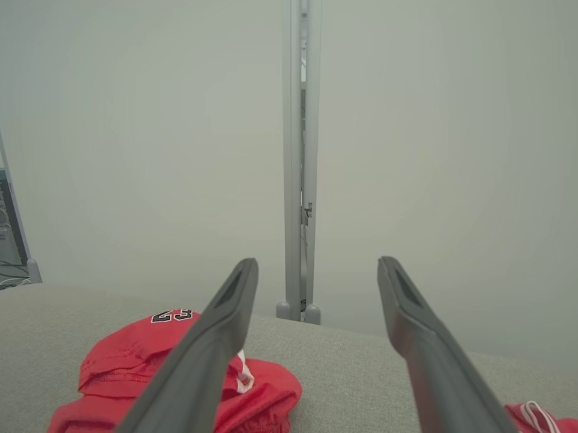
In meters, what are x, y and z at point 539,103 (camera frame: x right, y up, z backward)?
(0.445, 0.201, -0.483)

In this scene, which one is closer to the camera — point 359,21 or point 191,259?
point 359,21

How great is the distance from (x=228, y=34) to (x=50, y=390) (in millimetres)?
680

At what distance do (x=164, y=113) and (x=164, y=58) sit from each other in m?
0.127

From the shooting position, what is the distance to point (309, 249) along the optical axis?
0.710 metres

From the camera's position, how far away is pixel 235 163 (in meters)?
0.716

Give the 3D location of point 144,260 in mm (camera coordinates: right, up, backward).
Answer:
(-414, -127, -882)

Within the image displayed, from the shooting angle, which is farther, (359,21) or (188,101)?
(188,101)

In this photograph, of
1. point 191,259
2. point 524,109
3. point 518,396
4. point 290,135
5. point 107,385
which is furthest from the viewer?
point 191,259

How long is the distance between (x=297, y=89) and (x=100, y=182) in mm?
622

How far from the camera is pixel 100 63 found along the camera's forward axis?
778 millimetres

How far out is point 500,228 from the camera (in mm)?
548

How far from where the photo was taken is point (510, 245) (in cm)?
54.7

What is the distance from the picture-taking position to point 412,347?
0.247ft

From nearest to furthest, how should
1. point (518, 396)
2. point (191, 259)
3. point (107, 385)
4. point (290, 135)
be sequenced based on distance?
point (107, 385)
point (518, 396)
point (290, 135)
point (191, 259)

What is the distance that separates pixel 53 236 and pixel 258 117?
0.798 m

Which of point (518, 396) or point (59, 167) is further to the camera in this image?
point (59, 167)

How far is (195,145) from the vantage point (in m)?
0.742

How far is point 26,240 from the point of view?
1023mm

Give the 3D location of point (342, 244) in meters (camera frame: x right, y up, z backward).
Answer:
(0.122, -0.065, -0.677)

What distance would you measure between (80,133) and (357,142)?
760 mm

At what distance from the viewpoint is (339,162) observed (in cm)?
64.0

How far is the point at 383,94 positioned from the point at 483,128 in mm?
199
